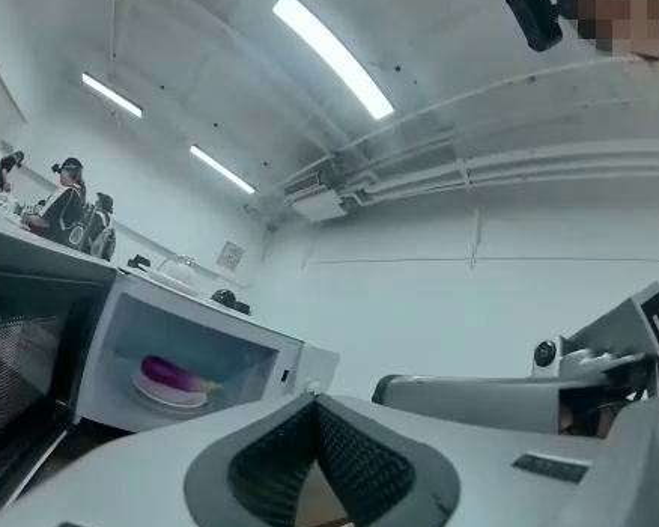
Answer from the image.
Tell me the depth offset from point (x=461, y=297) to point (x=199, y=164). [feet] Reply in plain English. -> The gap is 6.1 ft.
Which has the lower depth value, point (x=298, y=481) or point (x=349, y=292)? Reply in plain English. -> Point (x=298, y=481) is in front.
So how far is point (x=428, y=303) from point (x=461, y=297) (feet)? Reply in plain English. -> 1.0 ft
